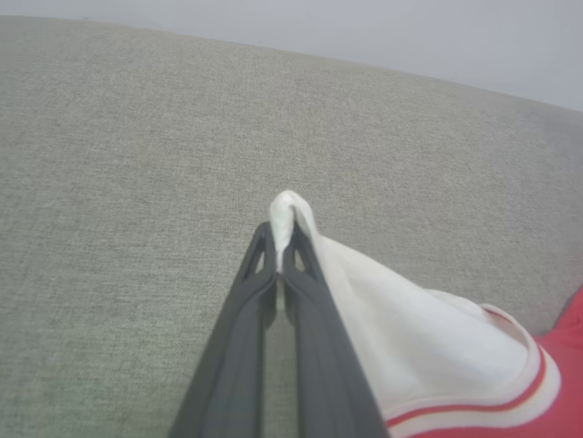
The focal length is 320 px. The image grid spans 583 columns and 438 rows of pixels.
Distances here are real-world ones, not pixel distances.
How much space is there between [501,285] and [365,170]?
11.7 cm

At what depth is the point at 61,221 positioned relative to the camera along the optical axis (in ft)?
0.555

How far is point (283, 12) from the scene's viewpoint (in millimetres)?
473

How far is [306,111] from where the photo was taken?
27.4 centimetres

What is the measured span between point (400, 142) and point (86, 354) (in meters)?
0.257

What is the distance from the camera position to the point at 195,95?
10.29 inches

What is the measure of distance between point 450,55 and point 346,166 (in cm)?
45.4

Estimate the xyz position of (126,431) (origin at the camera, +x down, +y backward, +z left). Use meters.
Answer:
(0.083, -0.124, 0.065)

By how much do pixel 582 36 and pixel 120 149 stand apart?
748mm

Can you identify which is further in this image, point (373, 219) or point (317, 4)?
point (317, 4)

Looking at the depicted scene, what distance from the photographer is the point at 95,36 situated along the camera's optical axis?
1.021 feet

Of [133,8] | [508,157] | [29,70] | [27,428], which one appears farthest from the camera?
[133,8]

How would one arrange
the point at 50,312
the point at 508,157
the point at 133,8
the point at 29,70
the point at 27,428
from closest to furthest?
the point at 27,428
the point at 50,312
the point at 29,70
the point at 508,157
the point at 133,8

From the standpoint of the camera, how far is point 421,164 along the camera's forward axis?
254mm

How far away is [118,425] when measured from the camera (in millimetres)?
124

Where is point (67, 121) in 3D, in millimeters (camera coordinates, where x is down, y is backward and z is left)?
(-69, -216, 157)

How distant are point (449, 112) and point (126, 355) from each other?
0.346 meters

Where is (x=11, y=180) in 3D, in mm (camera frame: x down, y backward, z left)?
(-23, -179, 163)

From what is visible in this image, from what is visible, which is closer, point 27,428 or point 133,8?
point 27,428

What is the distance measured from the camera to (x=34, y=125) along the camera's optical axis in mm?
209

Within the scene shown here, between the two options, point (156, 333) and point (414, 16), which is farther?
point (414, 16)

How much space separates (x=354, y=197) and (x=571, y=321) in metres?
0.156

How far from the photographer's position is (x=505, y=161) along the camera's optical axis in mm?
281
